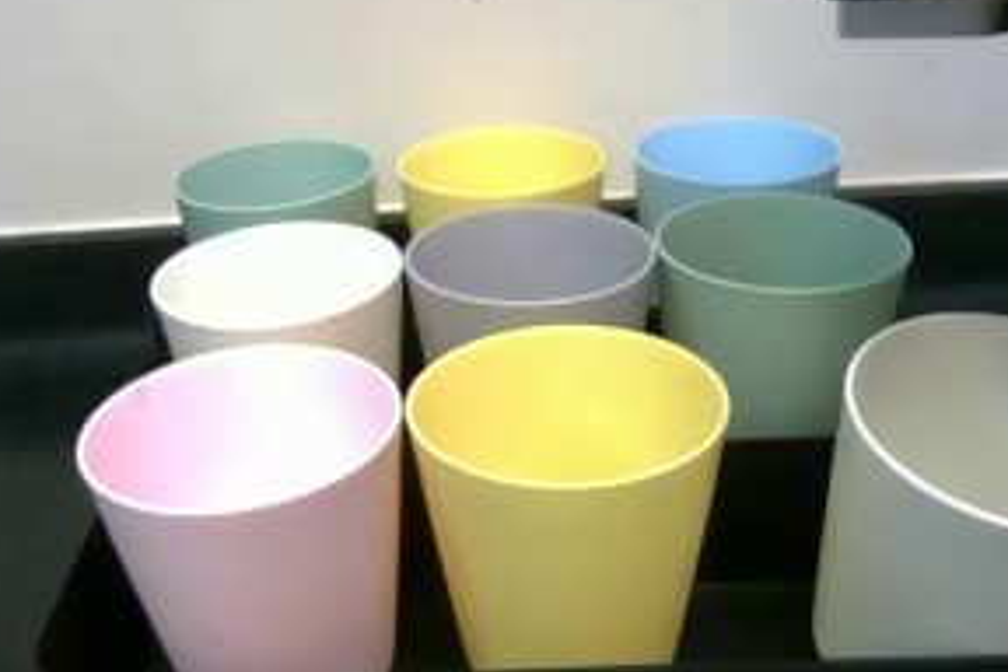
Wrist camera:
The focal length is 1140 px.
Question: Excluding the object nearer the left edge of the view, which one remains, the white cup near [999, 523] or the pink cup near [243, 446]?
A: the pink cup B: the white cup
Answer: B

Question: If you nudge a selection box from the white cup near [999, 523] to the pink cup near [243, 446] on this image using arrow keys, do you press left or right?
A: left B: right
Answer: A

